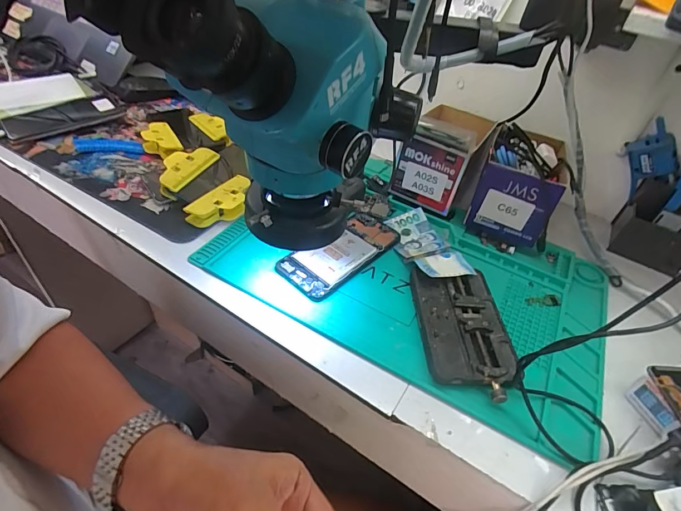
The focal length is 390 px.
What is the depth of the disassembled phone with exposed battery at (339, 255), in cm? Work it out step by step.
Endpoints: (294, 286), (386, 224)
True size ≈ 13.7 cm
Apparent size = sqrt((386 - 294)^2 + (286 - 224)^2) = 111 px
Distance from the camera = focal length * true size / apparent size = 390 * 13.7 / 111 = 48.1 cm
